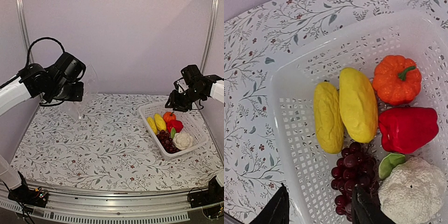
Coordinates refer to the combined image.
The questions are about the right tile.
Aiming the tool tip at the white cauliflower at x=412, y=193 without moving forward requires 12.5 centimeters right and 8.1 centimeters down.
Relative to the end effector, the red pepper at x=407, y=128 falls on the right.
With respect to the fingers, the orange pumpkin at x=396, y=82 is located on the right.
